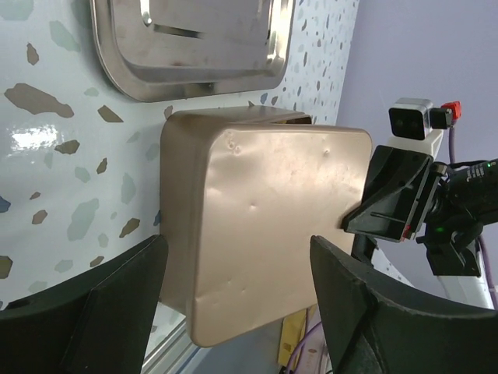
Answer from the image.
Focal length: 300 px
Compute the distance along the gripper's forward axis from the finger tips to the metal tray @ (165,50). In centimeters, please.
Answer:
12.6 centimeters
Relative to my fingertips, how far to the side is the metal tray in centimeters?
Answer:
left: 5.1 centimeters
